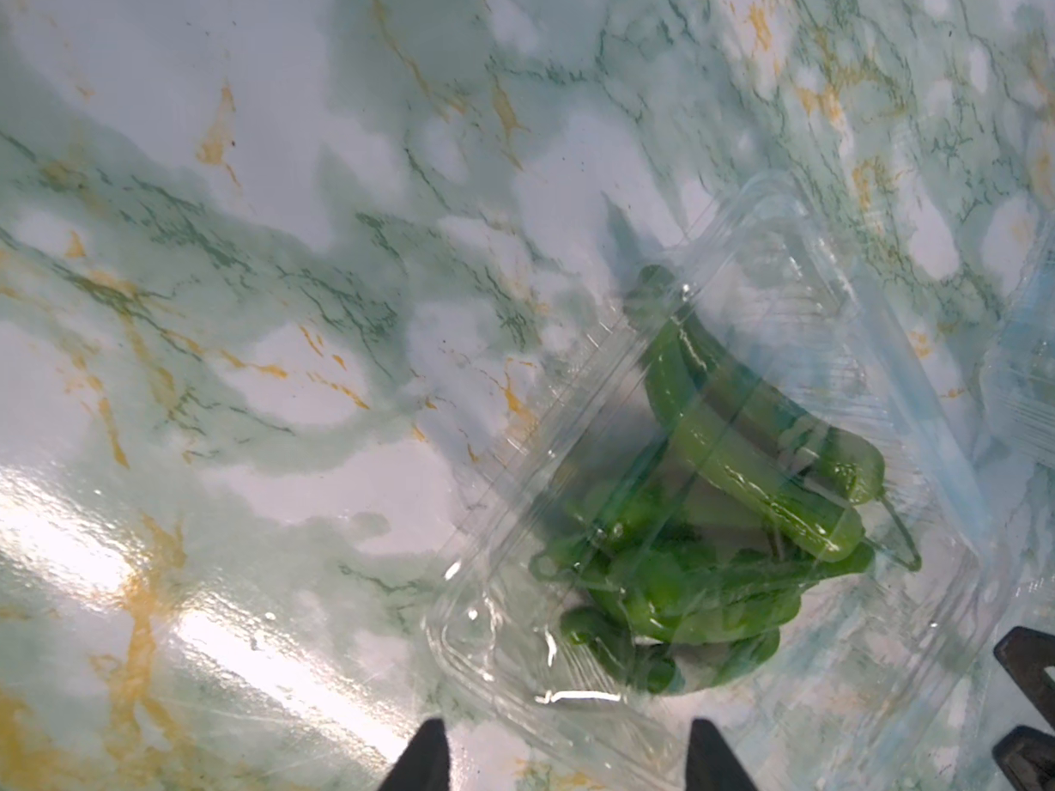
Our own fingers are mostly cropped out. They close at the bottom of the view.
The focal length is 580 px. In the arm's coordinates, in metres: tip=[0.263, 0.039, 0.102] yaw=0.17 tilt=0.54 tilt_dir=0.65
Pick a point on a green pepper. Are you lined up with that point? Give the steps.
Green pepper: pixel (813, 514)
Where the gripper would land: (410, 534)
Gap right in the picture ≈ 0.116 m
Gap up in the picture ≈ 0.002 m
Picture right, in the arm's axes = (cos(yaw), sin(yaw)) = (cos(0.17), sin(0.17)) = (0.986, 0.169)
Picture up, in the arm's axes = (-sin(yaw), cos(yaw)) = (-0.169, 0.986)
Move = gap right × picture right + gap up × picture up = 0.116 × (0.986, 0.169) + 0.002 × (-0.169, 0.986) = (0.114, 0.022) m
Goal = tip + move = (0.263, 0.039) + (0.114, 0.022) = (0.377, 0.061) m
Length of the move = √(0.114² + 0.022²) = 0.116 m
Lined up (within 0.02 m)? 0.116 ≥ 0.02, so no
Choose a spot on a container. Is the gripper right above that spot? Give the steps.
Container: pixel (738, 608)
Where the gripper would land: (410, 534)
Gap right in the picture ≈ 0.099 m
Gap up in the picture ≈ -0.030 m
Picture right, in the arm's axes = (cos(yaw), sin(yaw)) = (cos(0.17), sin(0.17)) = (0.986, 0.169)
Picture up, in the arm's axes = (-sin(yaw), cos(yaw)) = (-0.169, 0.986)
Move = gap right × picture right + gap up × picture up = 0.099 × (0.986, 0.169) + (-0.030) × (-0.169, 0.986) = (0.103, -0.013) m
Goal = tip + move = (0.263, 0.039) + (0.103, -0.013) = (0.366, 0.026) m
Length of the move = √(0.103² + (-0.013)²) = 0.104 m
Lined up (within 0.02 m)? 0.104 ≥ 0.02, so no
